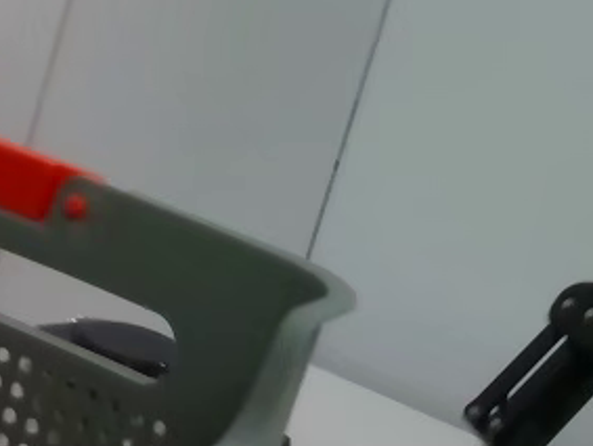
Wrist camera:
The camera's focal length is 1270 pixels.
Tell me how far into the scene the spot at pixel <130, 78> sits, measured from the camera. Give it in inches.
29.5
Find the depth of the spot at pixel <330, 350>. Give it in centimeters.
101.3
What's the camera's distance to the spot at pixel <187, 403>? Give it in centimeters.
45.7
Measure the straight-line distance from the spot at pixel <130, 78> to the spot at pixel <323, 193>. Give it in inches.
12.6
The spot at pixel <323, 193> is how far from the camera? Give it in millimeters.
1040
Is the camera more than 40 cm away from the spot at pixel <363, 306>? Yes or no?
Yes.
